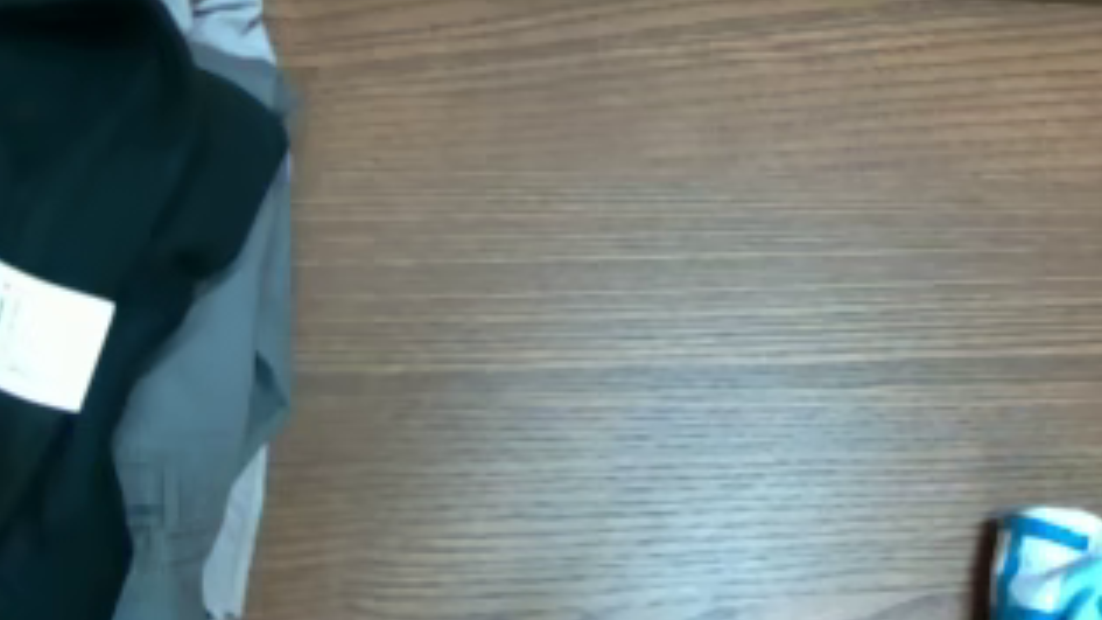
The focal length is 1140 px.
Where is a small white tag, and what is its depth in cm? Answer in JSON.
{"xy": [29, 334], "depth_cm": 24.7}
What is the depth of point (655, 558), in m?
0.422
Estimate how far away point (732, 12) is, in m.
0.477
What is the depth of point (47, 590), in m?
0.268
